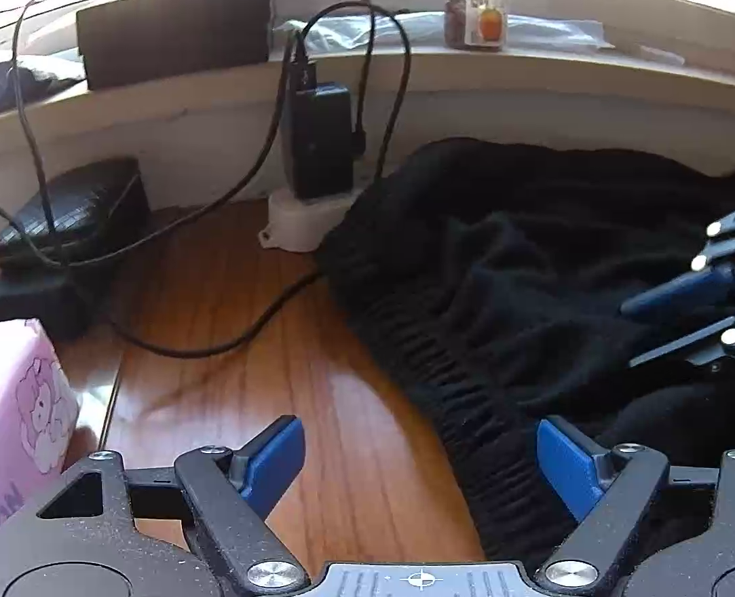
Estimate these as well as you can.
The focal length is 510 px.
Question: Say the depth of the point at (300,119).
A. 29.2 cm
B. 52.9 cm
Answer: A. 29.2 cm

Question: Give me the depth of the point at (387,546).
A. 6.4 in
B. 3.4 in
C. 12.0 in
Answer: A. 6.4 in

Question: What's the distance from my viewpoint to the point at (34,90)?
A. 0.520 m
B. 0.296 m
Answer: B. 0.296 m

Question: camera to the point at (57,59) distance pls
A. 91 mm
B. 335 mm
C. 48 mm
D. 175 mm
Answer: B. 335 mm

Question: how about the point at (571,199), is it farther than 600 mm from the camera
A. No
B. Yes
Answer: A. No

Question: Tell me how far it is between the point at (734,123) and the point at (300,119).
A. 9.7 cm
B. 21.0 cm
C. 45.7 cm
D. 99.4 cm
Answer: C. 45.7 cm

